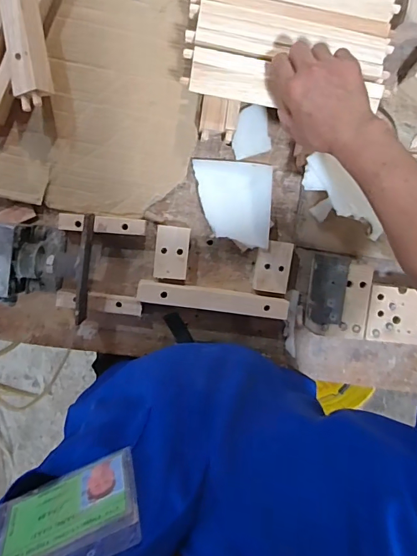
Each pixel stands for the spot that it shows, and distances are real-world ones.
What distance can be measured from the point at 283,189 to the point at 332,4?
0.247 m

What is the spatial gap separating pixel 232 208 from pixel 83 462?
1.343 feet

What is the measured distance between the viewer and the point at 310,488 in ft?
0.865

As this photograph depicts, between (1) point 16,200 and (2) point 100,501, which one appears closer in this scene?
(2) point 100,501

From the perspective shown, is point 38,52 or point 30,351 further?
point 30,351

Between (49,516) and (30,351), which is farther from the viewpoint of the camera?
(30,351)

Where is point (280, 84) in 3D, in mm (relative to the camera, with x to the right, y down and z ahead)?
(85, -227, 502)

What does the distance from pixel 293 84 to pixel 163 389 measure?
36.6 centimetres

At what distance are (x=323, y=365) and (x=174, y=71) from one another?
0.501m

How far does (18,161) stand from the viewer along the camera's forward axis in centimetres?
61.6

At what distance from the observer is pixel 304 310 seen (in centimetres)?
67.0

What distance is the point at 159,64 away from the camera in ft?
2.051

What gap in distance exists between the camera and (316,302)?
0.623 metres

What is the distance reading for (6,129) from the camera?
0.607 meters

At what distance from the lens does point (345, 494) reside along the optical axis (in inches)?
10.11

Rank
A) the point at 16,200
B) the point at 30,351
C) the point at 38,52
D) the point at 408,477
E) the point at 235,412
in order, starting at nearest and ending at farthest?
1. the point at 408,477
2. the point at 235,412
3. the point at 38,52
4. the point at 16,200
5. the point at 30,351

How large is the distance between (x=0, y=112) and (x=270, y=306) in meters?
0.466

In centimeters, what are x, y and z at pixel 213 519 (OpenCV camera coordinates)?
(0.3, 14.0, 24.9)

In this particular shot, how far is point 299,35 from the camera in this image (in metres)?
0.555

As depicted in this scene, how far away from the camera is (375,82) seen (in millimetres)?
568

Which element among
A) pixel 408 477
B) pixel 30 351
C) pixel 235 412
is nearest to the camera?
pixel 408 477

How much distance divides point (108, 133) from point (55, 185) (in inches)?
4.36

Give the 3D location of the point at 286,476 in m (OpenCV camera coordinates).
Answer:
(0.050, 0.128, 0.276)
